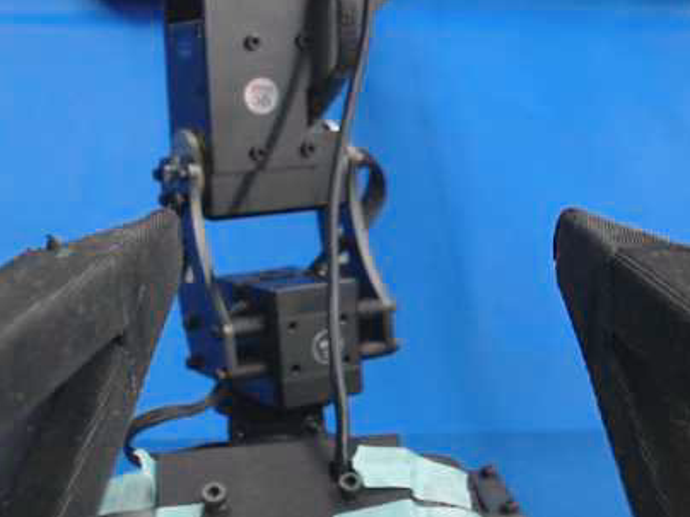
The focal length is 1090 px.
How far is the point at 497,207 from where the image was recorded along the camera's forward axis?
56.7 centimetres

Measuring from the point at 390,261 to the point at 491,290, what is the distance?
5.2cm

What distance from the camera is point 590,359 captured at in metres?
0.150

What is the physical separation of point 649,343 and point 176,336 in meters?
0.403

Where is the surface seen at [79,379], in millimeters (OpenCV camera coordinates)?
(-34, 16, 141)

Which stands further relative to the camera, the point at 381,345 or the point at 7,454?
the point at 381,345

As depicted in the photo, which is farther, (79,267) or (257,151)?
(257,151)

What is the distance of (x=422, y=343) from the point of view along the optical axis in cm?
51.6

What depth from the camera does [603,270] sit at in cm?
14.0

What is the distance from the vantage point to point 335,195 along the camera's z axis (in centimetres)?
32.2

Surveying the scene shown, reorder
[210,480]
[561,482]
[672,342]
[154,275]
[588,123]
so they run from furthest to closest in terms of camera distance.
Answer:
1. [588,123]
2. [561,482]
3. [210,480]
4. [154,275]
5. [672,342]

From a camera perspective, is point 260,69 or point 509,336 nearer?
point 260,69

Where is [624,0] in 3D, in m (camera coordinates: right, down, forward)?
(0.174, -0.160, 0.666)

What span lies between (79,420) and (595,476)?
38.5 cm

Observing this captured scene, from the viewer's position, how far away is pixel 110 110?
581mm

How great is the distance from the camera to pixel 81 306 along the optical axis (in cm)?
12.5

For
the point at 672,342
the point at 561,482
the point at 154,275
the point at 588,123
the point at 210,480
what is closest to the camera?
the point at 672,342

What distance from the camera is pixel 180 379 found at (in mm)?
497

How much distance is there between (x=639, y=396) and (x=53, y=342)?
72 millimetres

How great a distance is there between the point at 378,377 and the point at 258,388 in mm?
183

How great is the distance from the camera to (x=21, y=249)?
0.526 metres

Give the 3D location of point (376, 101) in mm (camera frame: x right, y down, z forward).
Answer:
(18, -87, 602)

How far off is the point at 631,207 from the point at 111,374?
470mm
